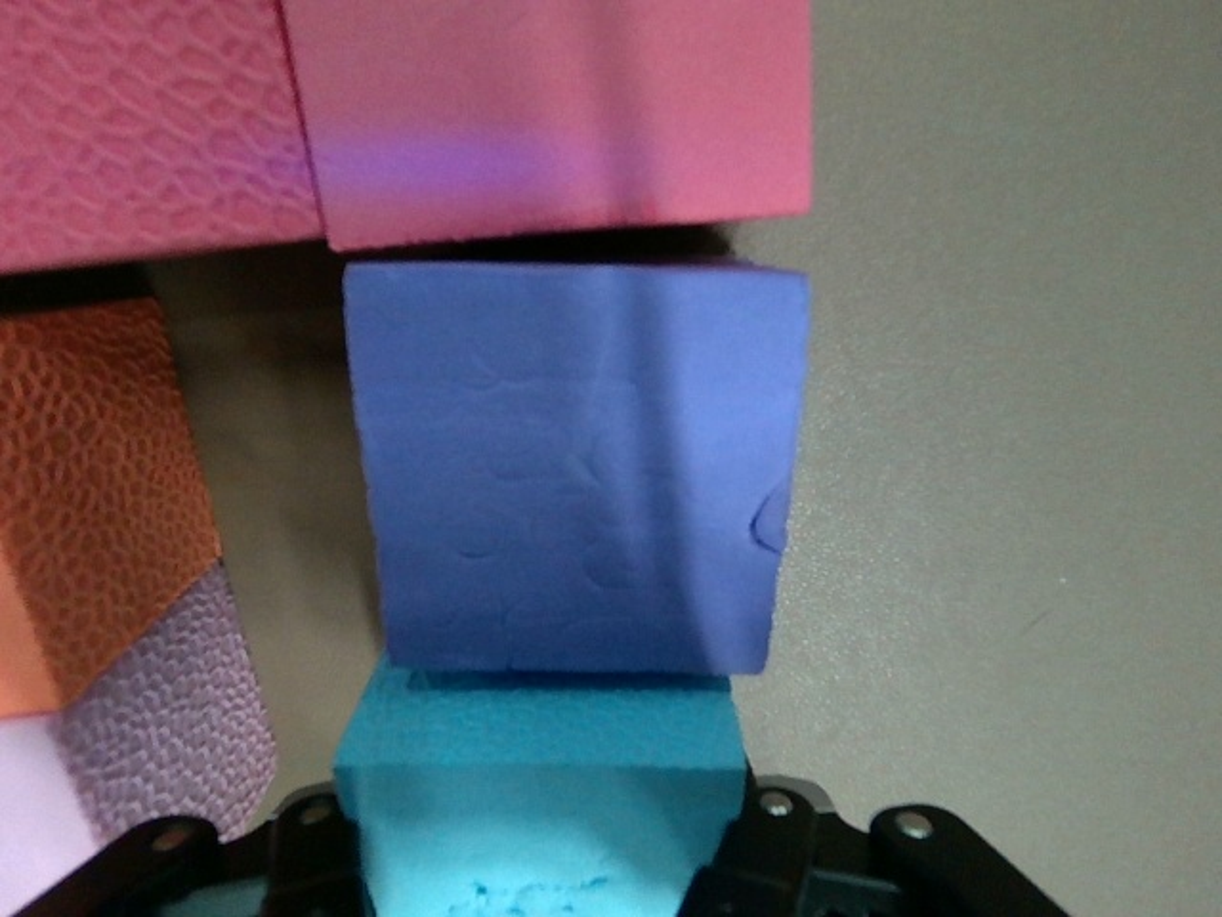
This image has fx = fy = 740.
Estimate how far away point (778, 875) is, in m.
0.091
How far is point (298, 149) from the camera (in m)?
0.090
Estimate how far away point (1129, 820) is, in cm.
18.9
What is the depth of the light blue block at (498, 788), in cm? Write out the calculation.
Real size ≈ 6.0 cm
Edges: (337, 788), (743, 788)
Size in pixels = 743 - 337 = 406 px
Distance = focal length · real size / size in pixels = 740 · 6.0 / 406 = 10.9 cm
